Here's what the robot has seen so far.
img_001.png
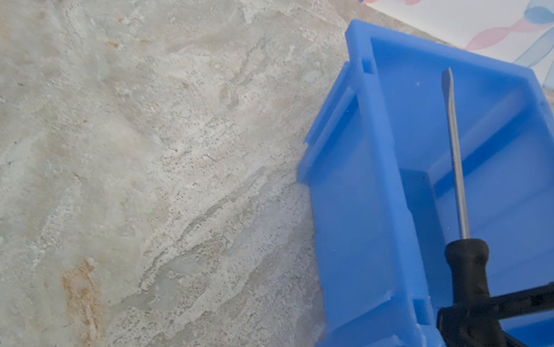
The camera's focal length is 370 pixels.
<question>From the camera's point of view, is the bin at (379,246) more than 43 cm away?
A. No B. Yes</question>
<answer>A.</answer>
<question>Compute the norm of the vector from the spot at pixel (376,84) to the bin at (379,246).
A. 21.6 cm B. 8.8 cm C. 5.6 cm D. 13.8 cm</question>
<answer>B.</answer>
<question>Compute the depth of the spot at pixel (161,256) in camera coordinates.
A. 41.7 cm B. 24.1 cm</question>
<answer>B.</answer>
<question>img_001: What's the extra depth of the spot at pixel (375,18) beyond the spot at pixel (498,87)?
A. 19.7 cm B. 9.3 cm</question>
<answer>A.</answer>
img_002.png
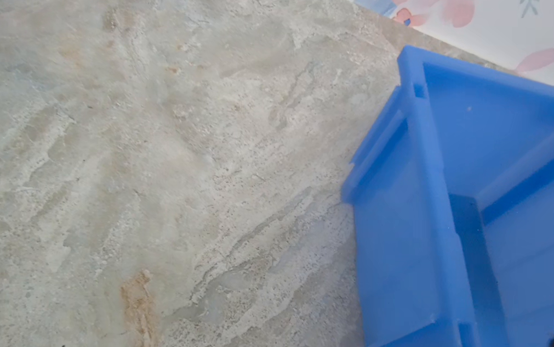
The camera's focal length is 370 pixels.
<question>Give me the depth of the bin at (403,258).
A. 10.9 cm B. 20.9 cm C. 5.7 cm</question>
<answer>B.</answer>
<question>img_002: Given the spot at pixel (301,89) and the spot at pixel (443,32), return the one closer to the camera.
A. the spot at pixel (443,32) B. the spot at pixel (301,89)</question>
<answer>B.</answer>
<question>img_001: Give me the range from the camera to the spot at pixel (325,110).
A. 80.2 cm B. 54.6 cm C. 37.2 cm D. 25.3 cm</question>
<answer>D.</answer>
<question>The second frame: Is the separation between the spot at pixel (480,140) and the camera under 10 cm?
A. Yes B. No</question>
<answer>B.</answer>
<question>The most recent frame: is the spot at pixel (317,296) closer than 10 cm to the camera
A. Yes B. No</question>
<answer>B.</answer>
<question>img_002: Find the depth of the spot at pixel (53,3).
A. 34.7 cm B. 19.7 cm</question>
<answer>A.</answer>
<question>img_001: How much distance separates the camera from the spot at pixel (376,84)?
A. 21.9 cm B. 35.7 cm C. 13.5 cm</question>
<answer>A.</answer>
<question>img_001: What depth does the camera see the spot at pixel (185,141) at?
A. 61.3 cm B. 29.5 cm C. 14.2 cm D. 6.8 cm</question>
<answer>B.</answer>
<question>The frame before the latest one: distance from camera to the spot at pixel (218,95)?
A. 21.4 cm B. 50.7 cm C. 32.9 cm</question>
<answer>C.</answer>
